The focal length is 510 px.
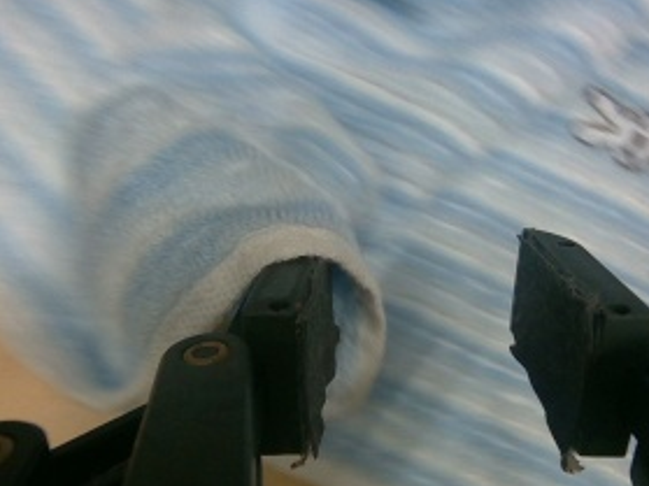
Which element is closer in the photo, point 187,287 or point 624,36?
point 187,287

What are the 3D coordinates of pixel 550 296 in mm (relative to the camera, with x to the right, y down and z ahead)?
(38, 9, 82)

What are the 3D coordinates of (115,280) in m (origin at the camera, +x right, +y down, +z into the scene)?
(-0.054, 0.010, 0.137)

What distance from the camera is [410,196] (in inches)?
5.74

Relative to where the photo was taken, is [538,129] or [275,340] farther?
[538,129]

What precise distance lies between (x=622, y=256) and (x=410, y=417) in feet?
0.257

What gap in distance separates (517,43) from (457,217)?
0.206ft

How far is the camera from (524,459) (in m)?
0.135

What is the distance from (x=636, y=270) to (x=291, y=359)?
0.116 metres

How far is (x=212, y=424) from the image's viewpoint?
0.197ft

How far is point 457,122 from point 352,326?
0.235 ft

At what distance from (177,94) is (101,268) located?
59 mm

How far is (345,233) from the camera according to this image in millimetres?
134

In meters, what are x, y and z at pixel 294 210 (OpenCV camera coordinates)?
(-0.007, -0.008, 0.130)

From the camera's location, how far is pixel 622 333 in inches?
2.62

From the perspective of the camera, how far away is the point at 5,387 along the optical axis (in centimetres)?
15.2

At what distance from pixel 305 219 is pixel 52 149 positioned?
8.8 cm

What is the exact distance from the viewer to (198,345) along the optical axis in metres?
0.075

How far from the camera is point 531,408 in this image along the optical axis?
0.138 meters

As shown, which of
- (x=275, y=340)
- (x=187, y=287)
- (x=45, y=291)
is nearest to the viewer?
(x=275, y=340)

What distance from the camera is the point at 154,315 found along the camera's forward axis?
126mm

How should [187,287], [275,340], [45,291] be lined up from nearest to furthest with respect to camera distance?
[275,340], [187,287], [45,291]
